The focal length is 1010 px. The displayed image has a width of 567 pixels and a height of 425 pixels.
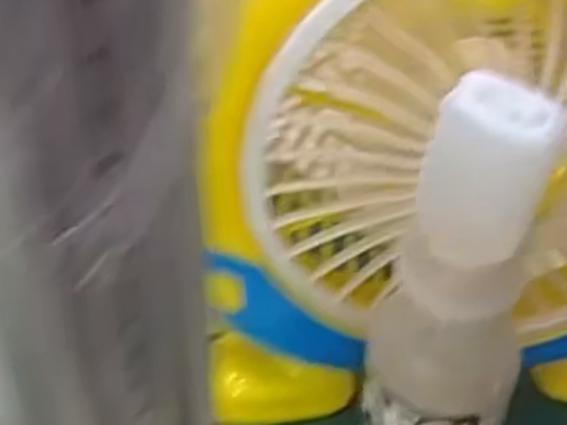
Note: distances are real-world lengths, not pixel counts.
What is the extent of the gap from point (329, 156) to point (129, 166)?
21.2cm

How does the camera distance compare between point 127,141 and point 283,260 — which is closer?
point 127,141

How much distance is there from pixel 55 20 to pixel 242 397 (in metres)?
0.340

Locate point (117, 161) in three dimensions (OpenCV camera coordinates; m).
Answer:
(-0.026, -0.008, 0.163)

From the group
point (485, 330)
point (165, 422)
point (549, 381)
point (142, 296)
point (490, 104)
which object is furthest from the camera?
point (549, 381)

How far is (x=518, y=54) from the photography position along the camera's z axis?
0.396 metres

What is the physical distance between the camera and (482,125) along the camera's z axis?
0.867 feet

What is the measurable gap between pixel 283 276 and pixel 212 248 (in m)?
0.032

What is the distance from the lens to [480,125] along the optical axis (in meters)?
0.265

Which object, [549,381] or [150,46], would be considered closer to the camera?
[150,46]

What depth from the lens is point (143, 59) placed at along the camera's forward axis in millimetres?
153

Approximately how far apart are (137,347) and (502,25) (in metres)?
0.263

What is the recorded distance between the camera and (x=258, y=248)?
0.386 metres

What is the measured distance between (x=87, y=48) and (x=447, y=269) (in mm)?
172

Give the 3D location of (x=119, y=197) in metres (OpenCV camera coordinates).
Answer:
(-0.027, -0.002, 0.168)

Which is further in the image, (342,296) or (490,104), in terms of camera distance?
(342,296)

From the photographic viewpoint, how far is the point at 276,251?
0.389 metres

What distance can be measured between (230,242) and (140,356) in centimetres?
18.2

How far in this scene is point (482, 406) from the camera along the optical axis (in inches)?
13.05

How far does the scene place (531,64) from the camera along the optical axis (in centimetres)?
39.4

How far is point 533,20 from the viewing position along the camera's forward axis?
41.2cm

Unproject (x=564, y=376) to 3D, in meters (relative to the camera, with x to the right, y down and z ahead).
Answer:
(0.136, 0.079, 0.477)

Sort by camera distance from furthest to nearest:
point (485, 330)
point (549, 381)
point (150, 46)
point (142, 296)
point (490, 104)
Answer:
1. point (549, 381)
2. point (485, 330)
3. point (490, 104)
4. point (142, 296)
5. point (150, 46)
